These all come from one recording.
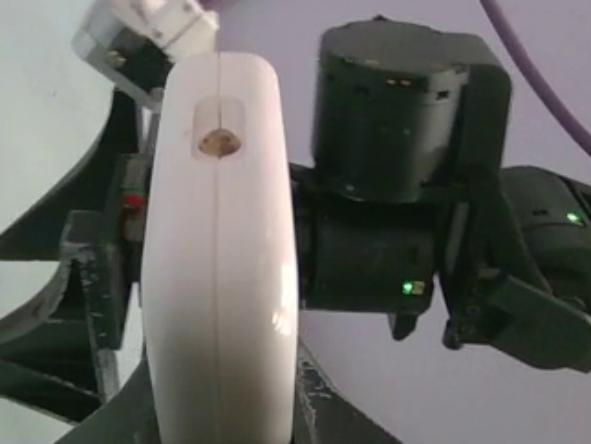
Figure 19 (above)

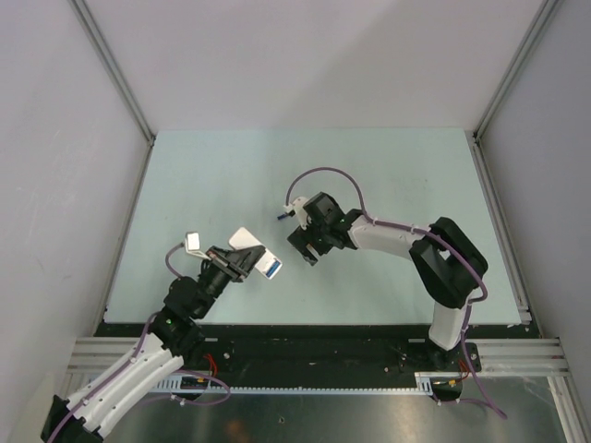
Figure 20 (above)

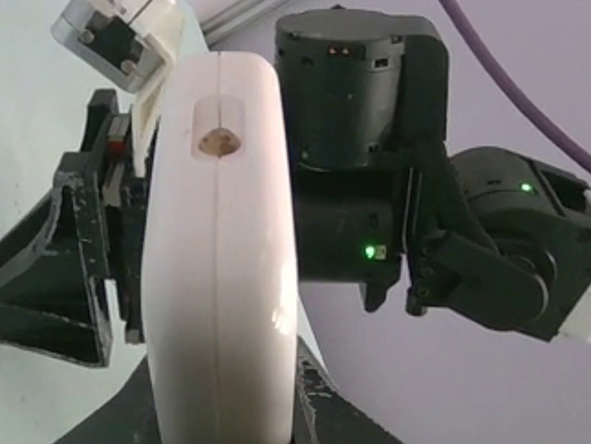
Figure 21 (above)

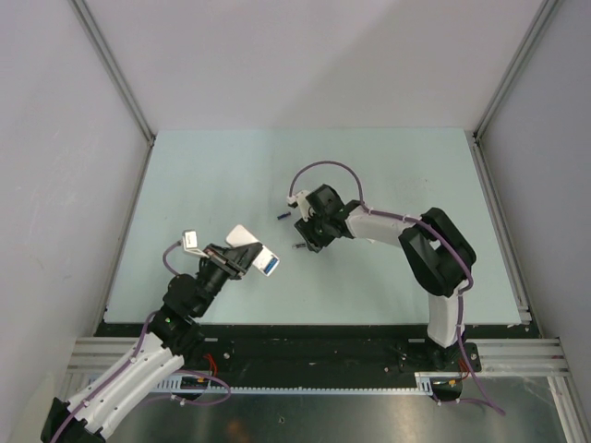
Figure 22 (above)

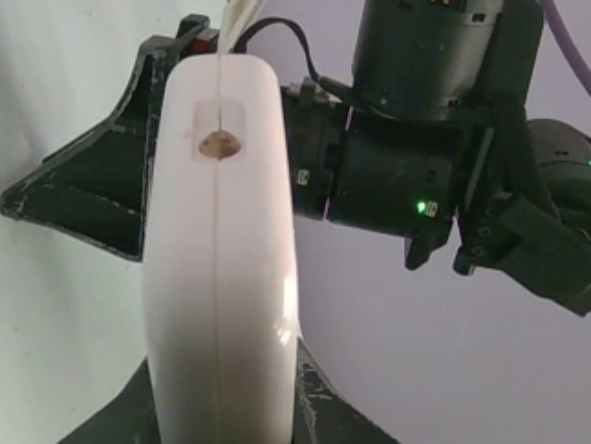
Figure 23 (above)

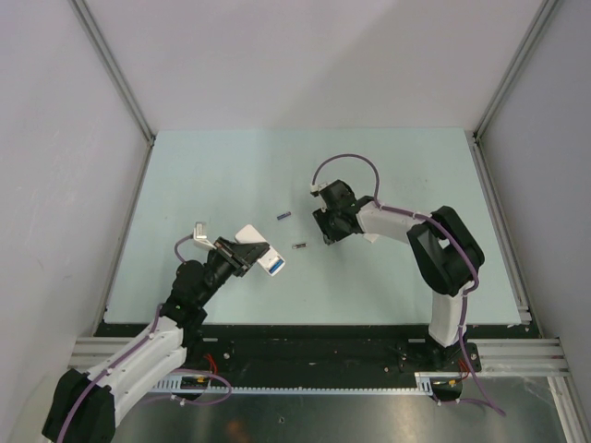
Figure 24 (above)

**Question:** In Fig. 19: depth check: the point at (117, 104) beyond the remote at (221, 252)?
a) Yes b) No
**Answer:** a)

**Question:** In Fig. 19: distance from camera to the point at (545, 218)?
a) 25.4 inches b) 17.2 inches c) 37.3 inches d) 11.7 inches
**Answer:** d)

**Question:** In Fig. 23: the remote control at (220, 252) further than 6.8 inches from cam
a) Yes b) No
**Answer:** b)

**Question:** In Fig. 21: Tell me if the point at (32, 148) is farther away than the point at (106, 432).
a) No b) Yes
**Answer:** b)

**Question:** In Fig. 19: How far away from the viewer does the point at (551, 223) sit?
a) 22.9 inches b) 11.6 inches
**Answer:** b)

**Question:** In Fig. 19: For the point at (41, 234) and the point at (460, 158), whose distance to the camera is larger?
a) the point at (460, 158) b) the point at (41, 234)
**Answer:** b)

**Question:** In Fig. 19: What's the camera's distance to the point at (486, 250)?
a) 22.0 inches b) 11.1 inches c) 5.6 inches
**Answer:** b)

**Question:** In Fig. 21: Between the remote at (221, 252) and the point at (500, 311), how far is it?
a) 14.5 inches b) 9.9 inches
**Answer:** b)

